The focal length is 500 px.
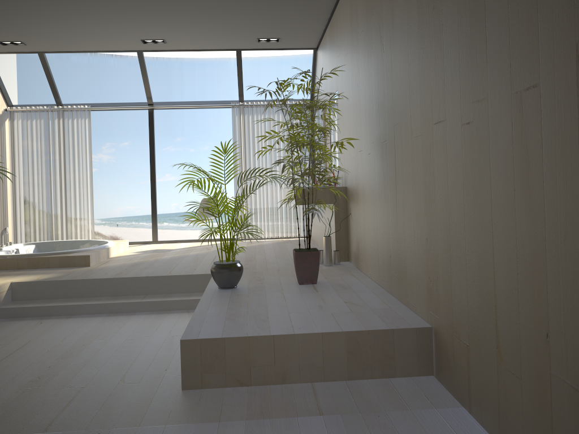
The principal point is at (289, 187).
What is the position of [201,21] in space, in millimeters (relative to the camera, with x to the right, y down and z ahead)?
(-1024, -1931, 5827)

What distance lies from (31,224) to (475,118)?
23.0 ft

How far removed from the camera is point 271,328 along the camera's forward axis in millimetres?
2774

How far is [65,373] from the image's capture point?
2.92 metres

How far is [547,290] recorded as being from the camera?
5.34ft

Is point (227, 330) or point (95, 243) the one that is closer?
point (227, 330)

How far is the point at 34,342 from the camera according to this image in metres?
3.56

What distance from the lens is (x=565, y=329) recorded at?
1536 mm

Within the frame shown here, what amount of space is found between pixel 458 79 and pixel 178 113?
16.3 m

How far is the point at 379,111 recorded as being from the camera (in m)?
3.73

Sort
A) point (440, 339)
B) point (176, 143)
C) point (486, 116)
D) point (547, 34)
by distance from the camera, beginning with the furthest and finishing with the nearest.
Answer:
point (176, 143)
point (440, 339)
point (486, 116)
point (547, 34)

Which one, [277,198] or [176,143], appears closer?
[277,198]

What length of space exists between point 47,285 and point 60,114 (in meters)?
3.63

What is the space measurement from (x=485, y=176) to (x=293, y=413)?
1366 mm

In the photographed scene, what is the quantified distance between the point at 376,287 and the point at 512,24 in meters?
2.41

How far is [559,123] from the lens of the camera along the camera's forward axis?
153 cm

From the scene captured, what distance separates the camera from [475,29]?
2.09 m

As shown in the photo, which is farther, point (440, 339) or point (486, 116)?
point (440, 339)

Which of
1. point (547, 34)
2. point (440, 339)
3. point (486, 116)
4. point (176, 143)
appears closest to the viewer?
point (547, 34)

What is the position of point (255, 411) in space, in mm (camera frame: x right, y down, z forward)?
(-160, 1050, 2338)

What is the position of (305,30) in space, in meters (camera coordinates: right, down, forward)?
(0.20, -1.97, 6.30)

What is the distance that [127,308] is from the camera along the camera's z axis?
436 centimetres

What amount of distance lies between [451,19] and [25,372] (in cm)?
305
